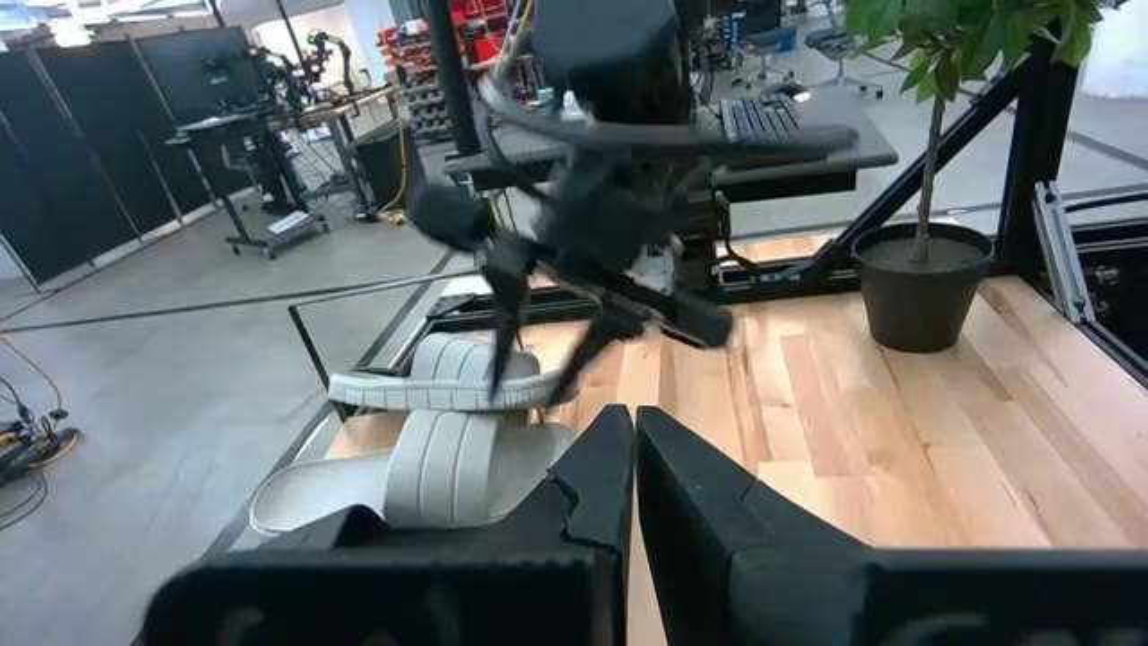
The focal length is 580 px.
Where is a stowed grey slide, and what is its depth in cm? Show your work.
Pixel: (449, 383)
Edge pixels: (443, 334), (443, 410)
Size in pixels = 410 - 334 = 76 px
Real size ~ 6.2 cm
Depth = focal length * real size / size in pixels = 580 * 6.2 / 76 = 47.3 cm
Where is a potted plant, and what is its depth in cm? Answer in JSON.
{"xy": [922, 261], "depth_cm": 56.8}
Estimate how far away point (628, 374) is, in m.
0.65
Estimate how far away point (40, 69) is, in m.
4.02
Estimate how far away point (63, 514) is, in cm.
208.4
